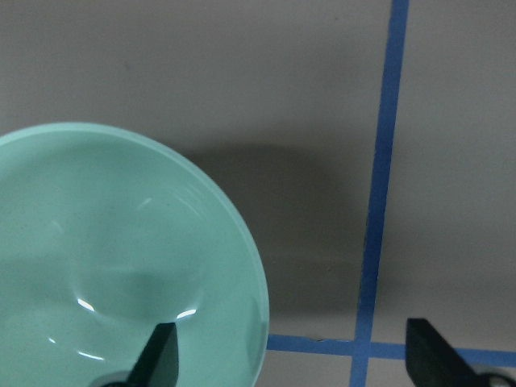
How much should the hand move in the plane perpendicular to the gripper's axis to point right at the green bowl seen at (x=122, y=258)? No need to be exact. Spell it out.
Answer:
Eighty-eight millimetres left, eighteen millimetres up.
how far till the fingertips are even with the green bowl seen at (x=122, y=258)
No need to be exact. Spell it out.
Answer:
Forty-five millimetres.
